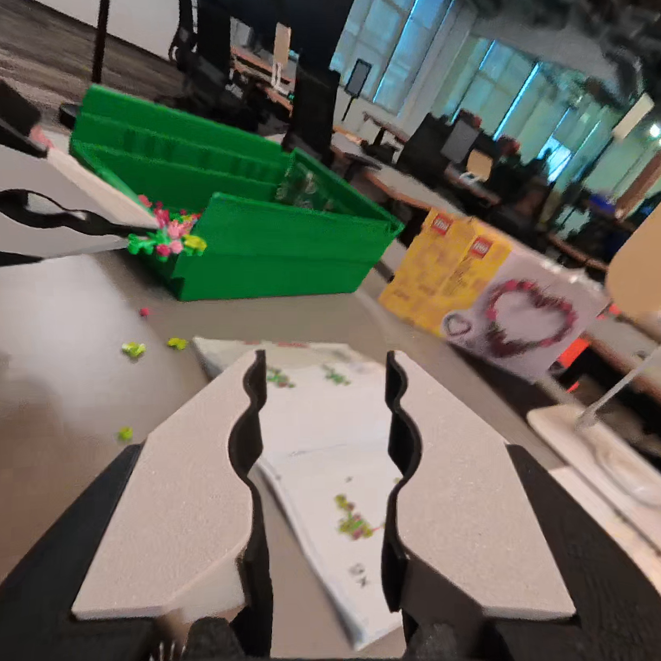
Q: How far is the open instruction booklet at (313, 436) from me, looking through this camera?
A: Approximately 308 millimetres.
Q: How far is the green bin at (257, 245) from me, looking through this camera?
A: Approximately 404 millimetres.
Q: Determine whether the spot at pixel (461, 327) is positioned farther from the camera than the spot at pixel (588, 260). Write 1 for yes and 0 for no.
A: 0
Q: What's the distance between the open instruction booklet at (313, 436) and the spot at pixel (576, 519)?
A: Approximately 246 millimetres.
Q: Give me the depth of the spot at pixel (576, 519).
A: Approximately 73 millimetres.
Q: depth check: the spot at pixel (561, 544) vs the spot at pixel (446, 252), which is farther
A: The spot at pixel (446, 252).
